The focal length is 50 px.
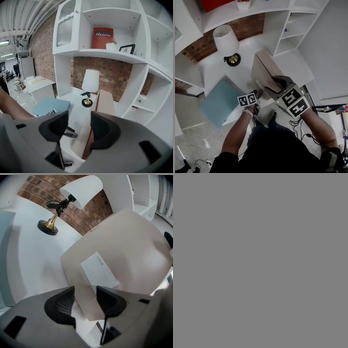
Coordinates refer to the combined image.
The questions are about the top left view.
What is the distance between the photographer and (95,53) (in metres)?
0.334

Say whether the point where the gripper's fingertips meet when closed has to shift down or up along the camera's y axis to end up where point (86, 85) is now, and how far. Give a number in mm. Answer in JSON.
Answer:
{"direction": "up", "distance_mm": 57}

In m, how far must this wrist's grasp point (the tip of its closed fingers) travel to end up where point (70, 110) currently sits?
0.434

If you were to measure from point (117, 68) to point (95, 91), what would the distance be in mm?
356

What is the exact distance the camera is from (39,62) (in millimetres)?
1192

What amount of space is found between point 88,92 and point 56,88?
39.21 inches

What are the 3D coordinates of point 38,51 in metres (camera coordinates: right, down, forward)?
(-1.500, -1.164, 1.023)

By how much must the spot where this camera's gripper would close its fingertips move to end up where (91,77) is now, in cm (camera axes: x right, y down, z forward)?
(6.2, -12.2, 29.0)

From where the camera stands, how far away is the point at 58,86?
564mm

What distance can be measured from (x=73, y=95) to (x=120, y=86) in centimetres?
60.7

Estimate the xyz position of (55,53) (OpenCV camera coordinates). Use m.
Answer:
(-0.276, -0.304, 0.364)

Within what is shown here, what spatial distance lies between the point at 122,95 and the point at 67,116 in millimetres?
578

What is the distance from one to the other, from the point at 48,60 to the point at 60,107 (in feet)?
3.861

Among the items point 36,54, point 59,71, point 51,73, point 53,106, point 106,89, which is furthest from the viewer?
point 36,54

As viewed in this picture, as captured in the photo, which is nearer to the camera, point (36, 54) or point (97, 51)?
point (97, 51)

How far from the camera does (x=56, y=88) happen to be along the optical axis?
1.139 meters

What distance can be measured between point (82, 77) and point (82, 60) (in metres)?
0.237

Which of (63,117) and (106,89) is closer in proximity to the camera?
(63,117)

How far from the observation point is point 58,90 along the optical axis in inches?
22.82

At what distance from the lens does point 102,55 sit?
35.2 centimetres

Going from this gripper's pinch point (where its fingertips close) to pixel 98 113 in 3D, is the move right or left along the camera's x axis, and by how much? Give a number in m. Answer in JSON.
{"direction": "right", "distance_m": 0.042}

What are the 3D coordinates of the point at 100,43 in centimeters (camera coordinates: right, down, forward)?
(12.8, -36.4, 35.4)

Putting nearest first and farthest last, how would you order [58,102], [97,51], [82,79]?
1. [97,51]
2. [58,102]
3. [82,79]

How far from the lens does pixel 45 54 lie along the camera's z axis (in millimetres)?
914

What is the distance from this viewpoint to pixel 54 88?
119.3cm

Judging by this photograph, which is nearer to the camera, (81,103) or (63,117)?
(63,117)

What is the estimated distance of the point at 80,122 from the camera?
0.379 m
